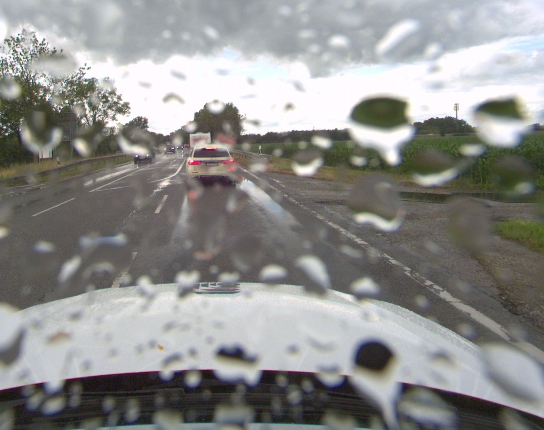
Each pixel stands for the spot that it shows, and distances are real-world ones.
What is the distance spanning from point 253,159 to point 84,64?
19.1m

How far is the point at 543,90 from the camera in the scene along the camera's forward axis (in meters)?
6.55

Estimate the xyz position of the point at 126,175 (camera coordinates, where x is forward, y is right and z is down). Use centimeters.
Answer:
(1859, -750, -190)

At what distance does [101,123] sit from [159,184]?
36.1 meters

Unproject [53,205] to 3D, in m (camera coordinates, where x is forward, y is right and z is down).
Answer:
(9.58, -5.94, -0.16)

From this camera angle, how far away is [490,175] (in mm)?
16583

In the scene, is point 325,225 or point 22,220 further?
point 22,220

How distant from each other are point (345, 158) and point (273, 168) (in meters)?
10.6

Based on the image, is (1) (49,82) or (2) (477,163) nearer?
(2) (477,163)

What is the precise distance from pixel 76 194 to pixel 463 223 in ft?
34.5

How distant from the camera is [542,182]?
16.1 m

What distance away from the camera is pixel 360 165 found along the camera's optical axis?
87.5 ft

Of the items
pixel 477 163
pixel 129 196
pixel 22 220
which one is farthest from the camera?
pixel 477 163

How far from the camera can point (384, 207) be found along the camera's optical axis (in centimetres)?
946

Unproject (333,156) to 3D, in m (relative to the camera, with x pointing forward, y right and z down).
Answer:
(31.64, 4.71, -4.73)

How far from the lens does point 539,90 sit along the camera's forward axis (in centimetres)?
648

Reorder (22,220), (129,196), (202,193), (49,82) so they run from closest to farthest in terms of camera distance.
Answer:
(22,220) → (129,196) → (202,193) → (49,82)

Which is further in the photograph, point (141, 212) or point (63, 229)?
point (141, 212)

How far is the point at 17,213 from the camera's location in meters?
8.32

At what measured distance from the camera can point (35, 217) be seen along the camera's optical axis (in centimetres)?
773

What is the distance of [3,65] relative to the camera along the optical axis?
25990 mm

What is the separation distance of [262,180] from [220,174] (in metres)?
2.29

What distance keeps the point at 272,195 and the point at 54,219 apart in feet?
18.8
